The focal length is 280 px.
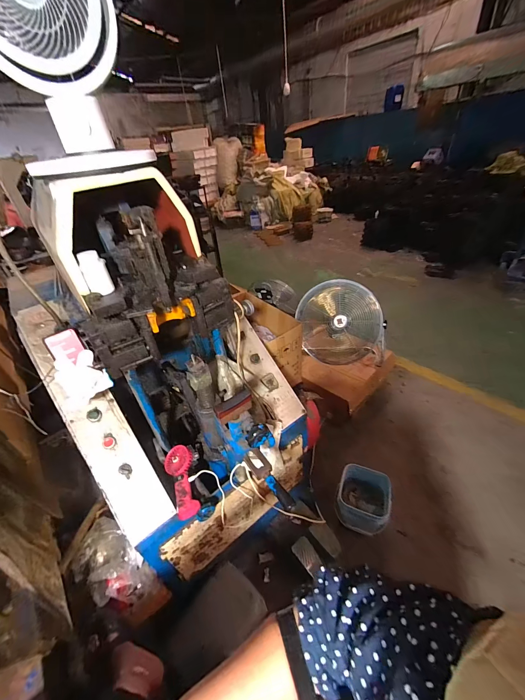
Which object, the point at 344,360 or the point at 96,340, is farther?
the point at 344,360

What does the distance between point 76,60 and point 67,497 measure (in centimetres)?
143.2

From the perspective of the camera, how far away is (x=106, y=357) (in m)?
0.63

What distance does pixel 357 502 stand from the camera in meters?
1.29

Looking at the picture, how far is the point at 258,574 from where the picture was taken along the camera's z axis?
1180 millimetres

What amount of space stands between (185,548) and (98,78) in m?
1.20

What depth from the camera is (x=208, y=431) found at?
2.722 feet

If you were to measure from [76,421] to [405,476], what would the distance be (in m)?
1.49

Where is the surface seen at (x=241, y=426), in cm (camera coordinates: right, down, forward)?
(-4.7, 17.0, 62.4)

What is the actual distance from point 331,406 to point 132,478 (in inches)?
47.08

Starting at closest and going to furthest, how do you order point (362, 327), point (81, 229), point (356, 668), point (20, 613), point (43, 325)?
point (356, 668), point (20, 613), point (43, 325), point (81, 229), point (362, 327)

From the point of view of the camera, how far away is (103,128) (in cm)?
61.2

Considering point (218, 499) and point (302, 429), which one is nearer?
point (218, 499)

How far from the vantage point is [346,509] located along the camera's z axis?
1246 mm

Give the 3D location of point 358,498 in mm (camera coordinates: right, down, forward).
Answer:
(448, 691, 1297)

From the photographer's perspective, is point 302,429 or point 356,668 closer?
point 356,668

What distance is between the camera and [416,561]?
126.2 cm

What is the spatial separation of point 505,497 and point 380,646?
1.49 metres

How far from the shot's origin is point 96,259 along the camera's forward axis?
606 mm

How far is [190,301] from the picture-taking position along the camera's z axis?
705 millimetres

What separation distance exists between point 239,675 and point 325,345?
5.221 ft

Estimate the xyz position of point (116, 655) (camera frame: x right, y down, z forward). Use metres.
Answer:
(-0.345, 0.722, 0.658)

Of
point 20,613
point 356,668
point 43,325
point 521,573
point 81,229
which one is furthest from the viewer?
point 521,573
